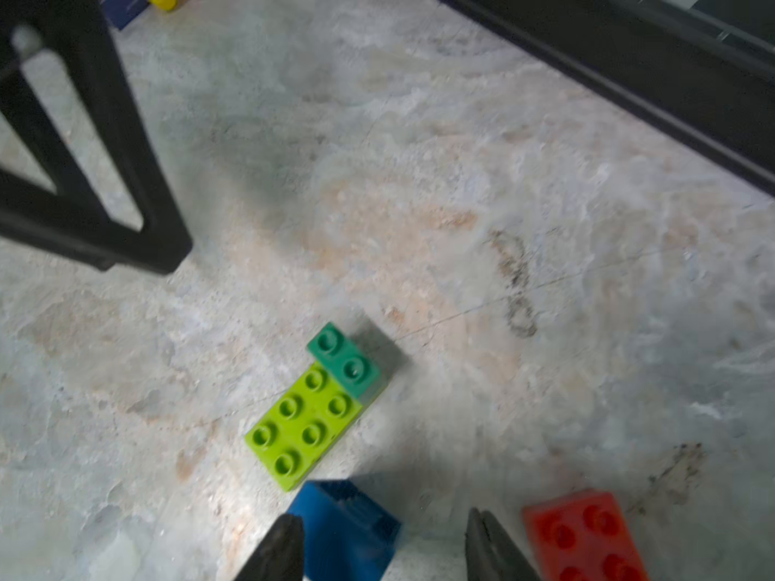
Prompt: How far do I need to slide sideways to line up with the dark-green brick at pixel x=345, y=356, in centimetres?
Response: Just about 1.3 cm left.

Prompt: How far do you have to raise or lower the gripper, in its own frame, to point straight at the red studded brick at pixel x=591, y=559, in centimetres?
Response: Move the gripper 4.0 cm down.

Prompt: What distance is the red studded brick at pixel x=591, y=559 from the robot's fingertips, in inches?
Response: It's 3.4 in.

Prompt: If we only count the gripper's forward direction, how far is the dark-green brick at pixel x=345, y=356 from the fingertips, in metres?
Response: It's 0.066 m.

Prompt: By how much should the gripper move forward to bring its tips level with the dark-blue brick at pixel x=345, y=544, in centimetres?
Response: 1.1 cm more.

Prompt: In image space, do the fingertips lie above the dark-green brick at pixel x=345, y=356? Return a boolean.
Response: False.

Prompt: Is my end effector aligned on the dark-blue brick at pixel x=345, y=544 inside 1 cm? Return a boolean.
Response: False

